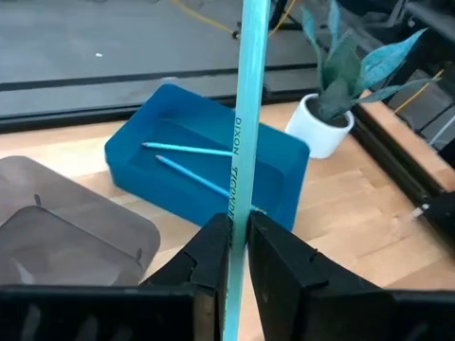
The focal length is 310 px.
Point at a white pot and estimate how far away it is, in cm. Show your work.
Location: (322, 135)
Edge pixels: (293, 112), (341, 140)
Size in the image = sqrt((341 - 293)**2 + (140 - 112)**2) = 56 px
Physical size ~ 9.5 cm
Depth = focal length * physical size / size in the image = 310 * 9.5 / 56 = 52.6 cm
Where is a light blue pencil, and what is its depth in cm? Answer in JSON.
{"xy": [152, 145], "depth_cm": 48.1}
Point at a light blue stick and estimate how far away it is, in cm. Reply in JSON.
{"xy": [254, 18], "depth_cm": 8.4}
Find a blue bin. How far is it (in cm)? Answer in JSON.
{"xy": [181, 118], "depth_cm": 53.2}
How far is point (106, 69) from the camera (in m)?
2.11
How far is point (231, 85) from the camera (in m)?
2.31
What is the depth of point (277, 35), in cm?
300.3
